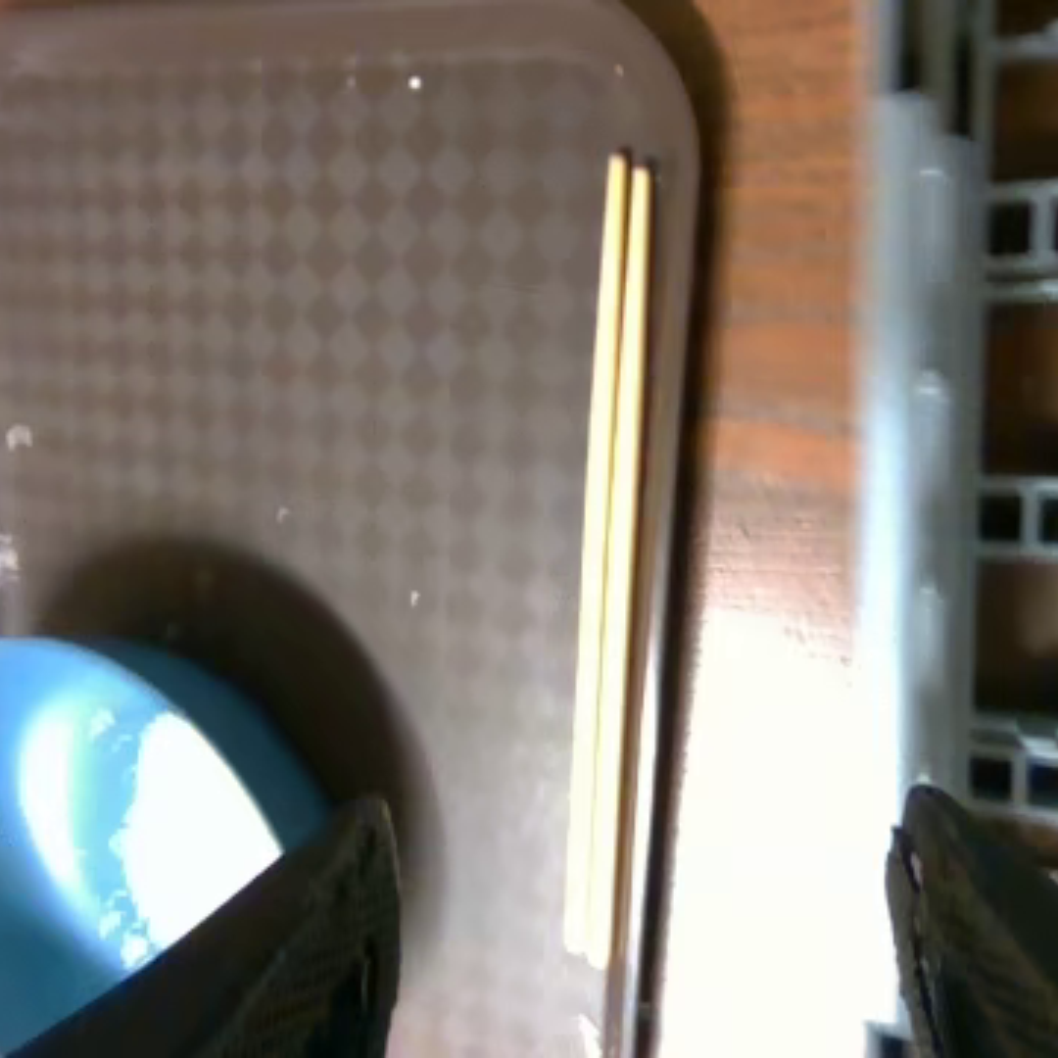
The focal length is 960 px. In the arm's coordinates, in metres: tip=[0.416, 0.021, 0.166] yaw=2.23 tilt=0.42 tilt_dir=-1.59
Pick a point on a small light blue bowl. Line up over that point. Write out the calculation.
Small light blue bowl: pixel (98, 792)
Going straight down, the gripper lands at: (847, 550)
Offset right in the picture ~ -0.284 m
Offset up in the picture ~ -0.117 m
Picture right, in the arm's axes = (cos(yaw), sin(yaw)) = (cos(2.23), sin(2.23)) = (-0.612, 0.790)
Picture up, in the arm's axes = (-sin(yaw), cos(yaw)) = (-0.790, -0.612)
Move = offset right * picture right + offset up * picture up = -0.284 * (-0.612, 0.790) + (-0.117) * (-0.790, -0.612) = (0.266, -0.153) m
Target = tip + move = (0.416, 0.021) + (0.266, -0.153) = (0.682, -0.132) m
Length of the move = sqrt(0.266**2 + (-0.153)**2) = 0.307 m
Lined up before the move (within 0.02 m)? 0.307 >= 0.02, so no
